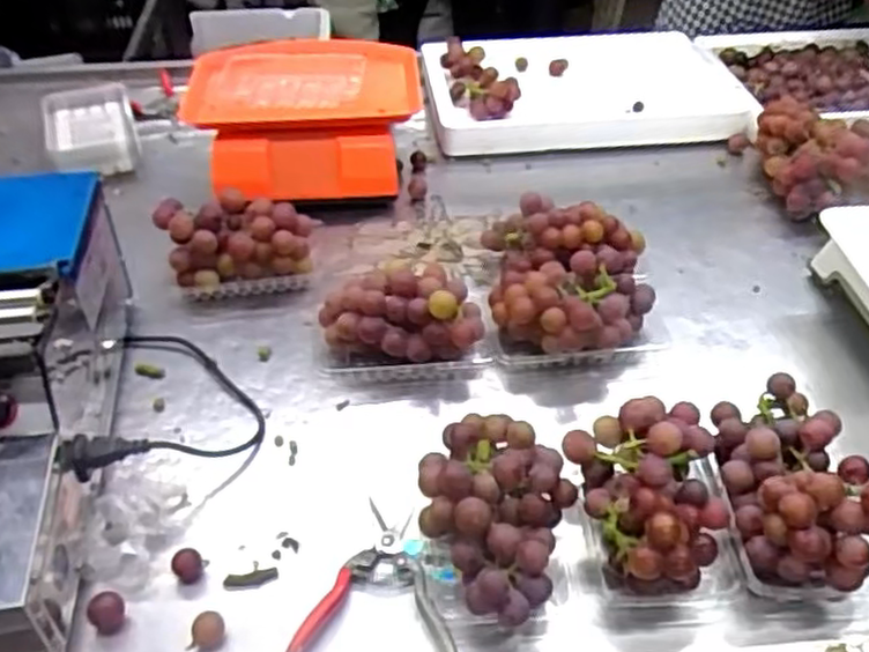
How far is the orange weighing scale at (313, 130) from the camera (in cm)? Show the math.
Edges: (178, 106), (422, 106)
Actual size ≈ 32.1 cm
Size in the image = 422 - 178 = 244 px
Focal length ≈ 810 px
Distance = focal length * actual size / size in the image = 810 * 32.1 / 244 = 106.6 cm
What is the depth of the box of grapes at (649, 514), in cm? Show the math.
Edges: (633, 397), (688, 603)
Actual size ≈ 17.2 cm
Size in the image = sqrt((688 - 633)^2 + (603 - 397)^2) = 213 px
Distance = focal length * actual size / size in the image = 810 * 17.2 / 213 = 65.4 cm
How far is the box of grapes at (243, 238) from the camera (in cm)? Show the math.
Edges: (170, 251), (311, 237)
Actual size ≈ 16.0 cm
Size in the image = sqrt((311 - 170)^2 + (251 - 237)^2) = 142 px
Distance = focal length * actual size / size in the image = 810 * 16.0 / 142 = 91.3 cm
